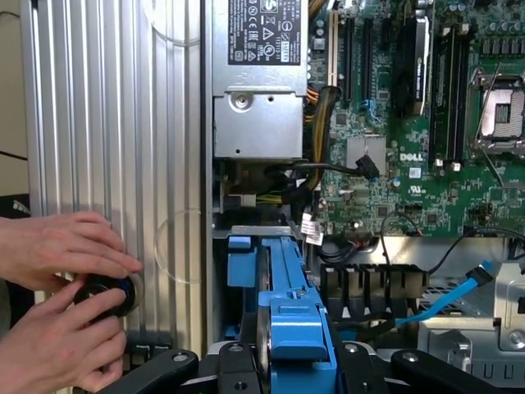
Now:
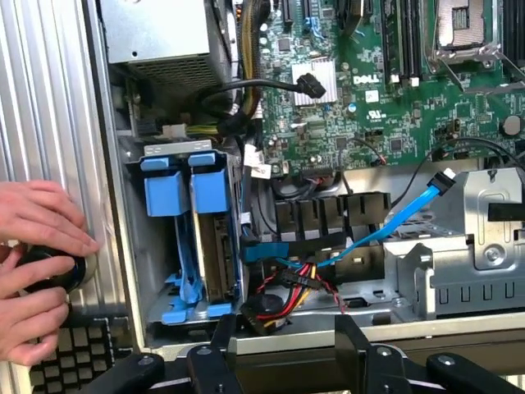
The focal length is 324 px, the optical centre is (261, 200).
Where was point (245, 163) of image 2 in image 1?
[302, 231]
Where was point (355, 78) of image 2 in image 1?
[402, 155]
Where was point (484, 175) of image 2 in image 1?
[515, 267]
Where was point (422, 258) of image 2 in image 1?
[461, 346]
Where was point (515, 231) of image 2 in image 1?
out of view
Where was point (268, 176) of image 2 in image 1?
[320, 243]
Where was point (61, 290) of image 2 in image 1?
[117, 319]
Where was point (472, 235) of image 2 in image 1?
[499, 319]
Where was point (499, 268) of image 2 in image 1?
[521, 351]
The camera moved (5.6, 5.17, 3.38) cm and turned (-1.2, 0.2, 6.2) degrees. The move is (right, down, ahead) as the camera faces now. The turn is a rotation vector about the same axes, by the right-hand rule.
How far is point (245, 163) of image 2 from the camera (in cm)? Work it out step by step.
In image 1: (302, 231)
Lens distortion: small
Corrected for the turn = (302, 231) rotated by (1.2, -0.2, -6.2) degrees = (304, 220)
Disparity in x = 304 - 245 = 59 px
Pixels from centre = 304 - 261 = 43 px
Depth = (focal length * move right - pixels from centre * move ahead) / disparity = (324 * 5.6 - 43 * 3.38) / 59 = (1814.4 - 145.34) / 59 = 1669.06 / 59 = 28.3 cm
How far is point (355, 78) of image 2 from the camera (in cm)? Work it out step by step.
In image 1: (402, 155)
Lens distortion: small
Corrected for the turn = (402, 155) rotated by (1.2, -0.2, -6.2) degrees = (395, 133)
Disparity in y = 133 - 78 = 55 px
Pixels from centre = 133 - 200 = -67 px
Depth = (focal length * move down - pixels from centre * move ahead) / disparity = (324 * 5.17 - (-67) * 3.38) / 55 = (1675.08 - (-226.46)) / 55 = 1901.54 / 55 = 34.6 cm
